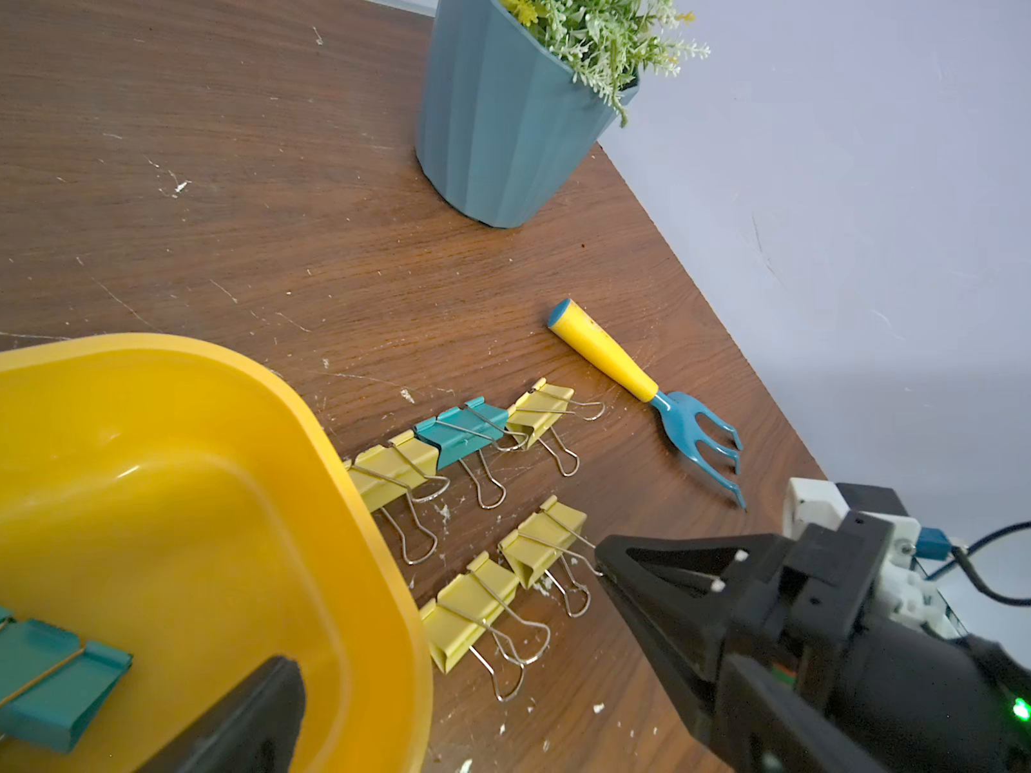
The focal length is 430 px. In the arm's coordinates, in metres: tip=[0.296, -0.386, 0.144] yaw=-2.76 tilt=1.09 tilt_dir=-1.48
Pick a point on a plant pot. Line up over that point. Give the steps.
Plant pot: pixel (510, 124)
Where the gripper would land: (420, 678)
Offset right in the image ≈ 0.019 m
Offset up in the image ≈ 0.276 m
Image right, in the arm's axes = (cos(yaw), sin(yaw)) = (cos(-2.76), sin(-2.76)) = (-0.928, -0.372)
Image up, in the arm's axes = (-sin(yaw), cos(yaw)) = (0.372, -0.928)
Move = offset right · image right + offset up · image up = 0.019 · (-0.928, -0.372) + 0.276 · (0.372, -0.928) = (0.085, -0.263) m
Goal = tip + move = (0.296, -0.386) + (0.085, -0.263) = (0.381, -0.649) m
Distance to move = √(0.085² + (-0.263)²) = 0.276 m
Lined up before moving (within 0.02 m)? 0.276 ≥ 0.02, so no
